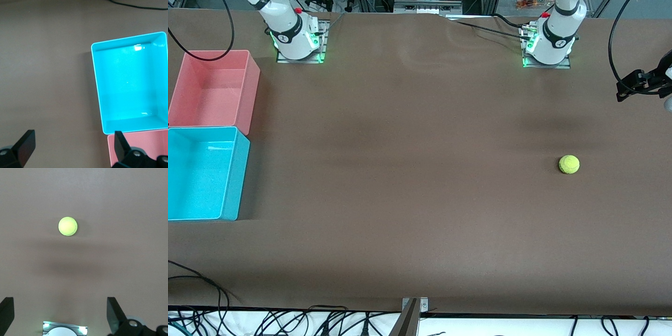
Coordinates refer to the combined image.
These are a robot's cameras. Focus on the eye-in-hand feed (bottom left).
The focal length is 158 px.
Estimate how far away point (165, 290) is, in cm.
61.0
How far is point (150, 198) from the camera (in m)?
0.539
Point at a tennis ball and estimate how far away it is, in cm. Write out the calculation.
Pixel: (68, 226)
Edges: (68, 216), (68, 236)
Span in pixels = 236 − 216 = 20 px
Physical span ≈ 6.5 cm
Distance = focal length × physical span ÷ span in pixels = 158 × 6.5 ÷ 20 = 51.4 cm
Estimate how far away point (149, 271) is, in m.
0.597
